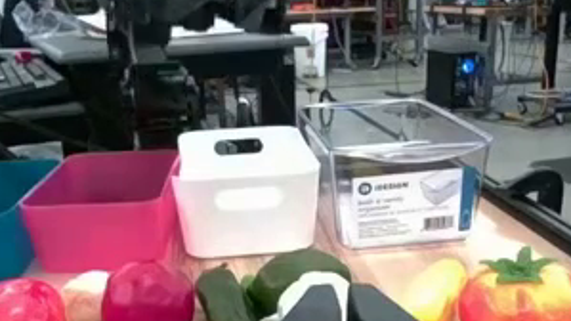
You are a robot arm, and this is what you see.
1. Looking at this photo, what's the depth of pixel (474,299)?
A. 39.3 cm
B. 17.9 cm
A
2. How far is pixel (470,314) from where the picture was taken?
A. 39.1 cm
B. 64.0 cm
A
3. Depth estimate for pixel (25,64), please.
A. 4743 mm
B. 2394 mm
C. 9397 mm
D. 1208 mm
D
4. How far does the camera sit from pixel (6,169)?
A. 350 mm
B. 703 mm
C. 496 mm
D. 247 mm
B
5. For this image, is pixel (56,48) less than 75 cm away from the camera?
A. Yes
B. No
B
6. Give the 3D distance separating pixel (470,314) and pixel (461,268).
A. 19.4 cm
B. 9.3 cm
B
